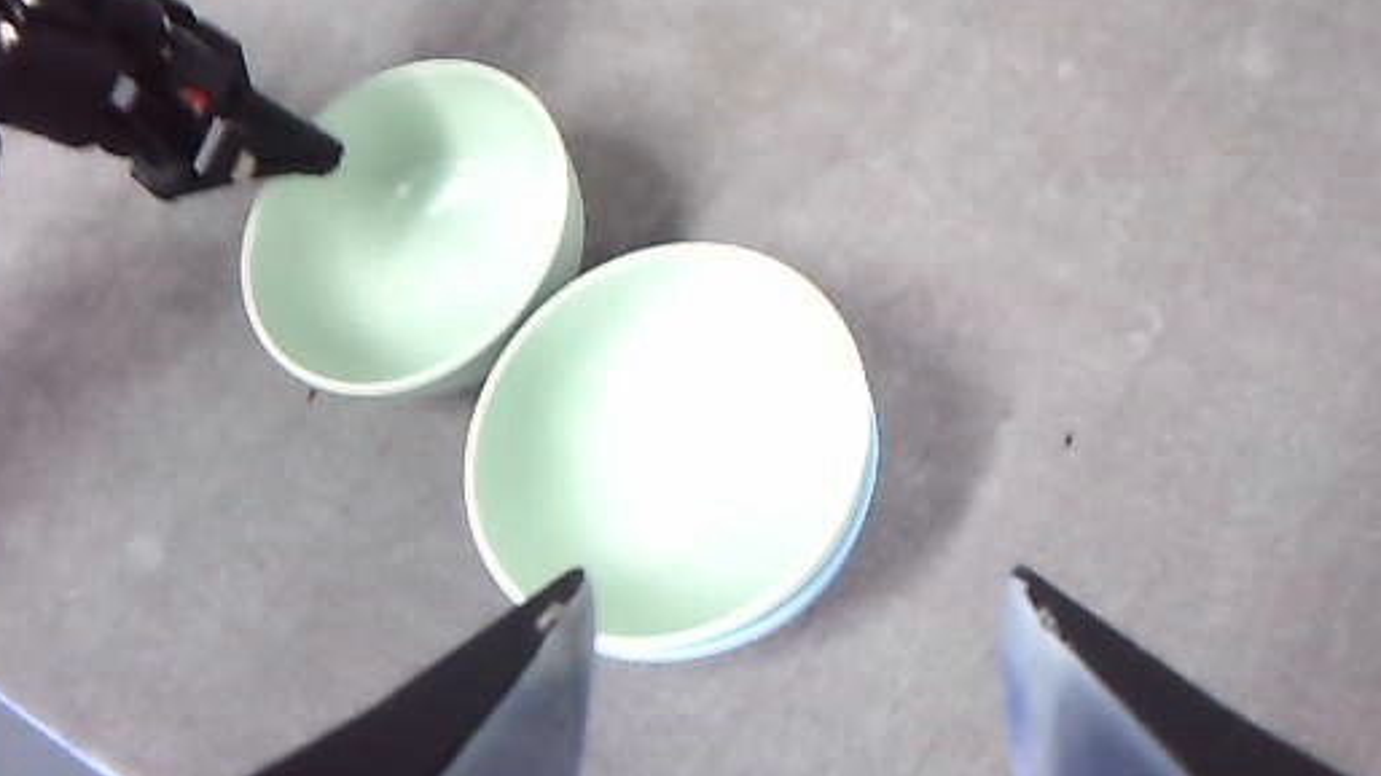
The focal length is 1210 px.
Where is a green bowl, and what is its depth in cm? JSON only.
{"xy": [393, 269], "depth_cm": 49.7}
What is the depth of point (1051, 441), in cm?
43.4
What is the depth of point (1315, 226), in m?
0.45
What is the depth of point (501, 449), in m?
0.41
